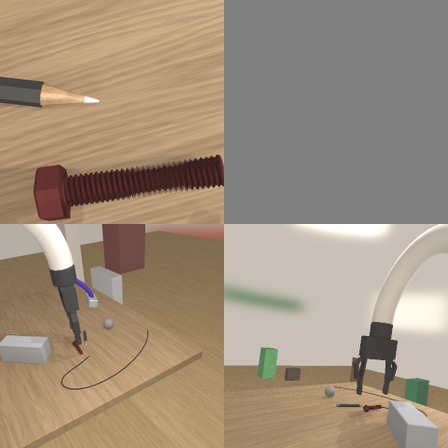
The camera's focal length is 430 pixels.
Report the point-to-point distance between the bolt at 119,184 and the point at 220,139. In centimeters, please. Tell me briefly.
4.3 cm
Report the point-to-point distance between the point at 17,159 and the point at 60,202. In centimeters, please. Tell me briefly.
2.9 cm
Report the point-to-point distance between the point at 116,114 and the point at 89,155. In centimeters, please. Tell me briefly.
1.9 cm
Report the point-to-point distance between the point at 143,138 and the point at 28,76. In centimeters, please. Tell me briefly.
5.0 cm
What is the depth value of the bolt at 119,184? In centimeters, please. Tell me briefly.
15.2 cm.
